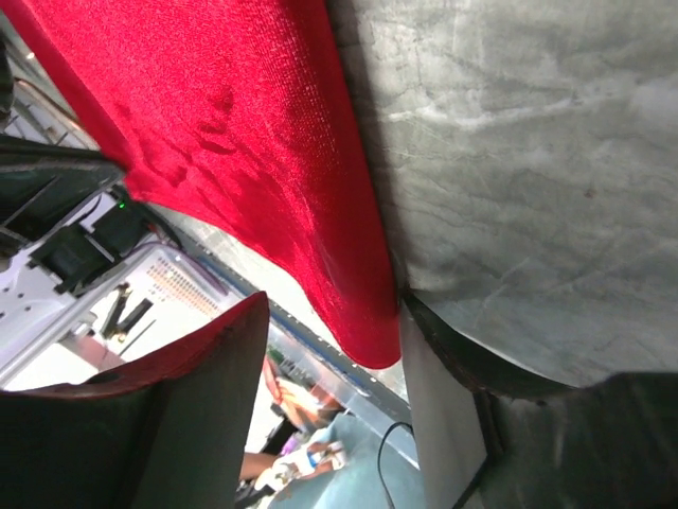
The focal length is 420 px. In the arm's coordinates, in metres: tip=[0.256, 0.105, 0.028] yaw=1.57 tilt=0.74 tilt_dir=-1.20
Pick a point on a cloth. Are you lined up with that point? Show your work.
Cloth: at (217, 100)
Going straight down, the gripper lands at: (334, 301)
Gap right in the picture ~ -0.057 m
Gap up in the picture ~ 0.049 m
Picture right, in the arm's axes = (cos(yaw), sin(yaw)) = (cos(1.57), sin(1.57)) = (0.001, 1.000)
Picture up, in the arm's axes = (-sin(yaw), cos(yaw)) = (-1.000, 0.001)
Move = gap right * picture right + gap up * picture up = -0.057 * (0.001, 1.000) + 0.049 * (-1.000, 0.001) = (-0.049, -0.057) m
Target = tip + move = (0.256, 0.105) + (-0.049, -0.057) = (0.207, 0.048) m
Length of the move = sqrt((-0.049)**2 + (-0.057)**2) = 0.075 m
Lined up (within 0.02 m)? 0.075 >= 0.02, so no
